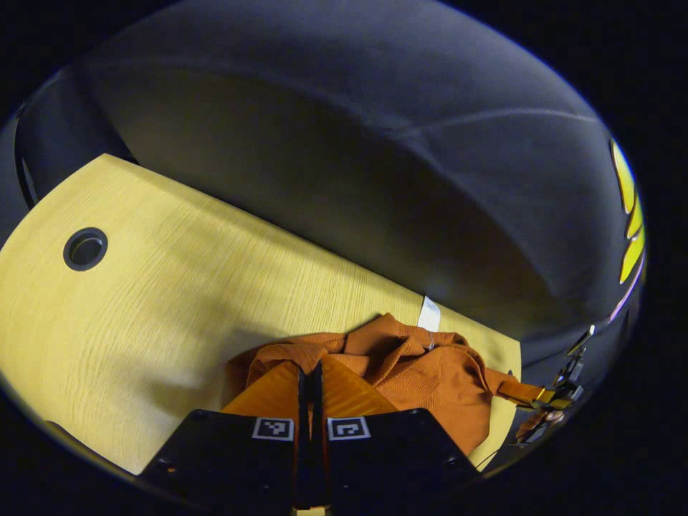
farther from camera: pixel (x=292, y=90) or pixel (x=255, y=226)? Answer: pixel (x=255, y=226)
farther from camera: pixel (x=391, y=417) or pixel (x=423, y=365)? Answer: pixel (x=423, y=365)
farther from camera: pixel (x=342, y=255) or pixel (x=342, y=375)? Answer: pixel (x=342, y=255)
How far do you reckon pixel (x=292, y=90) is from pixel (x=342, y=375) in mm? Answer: about 183mm
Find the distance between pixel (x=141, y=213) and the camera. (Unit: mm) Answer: about 167mm
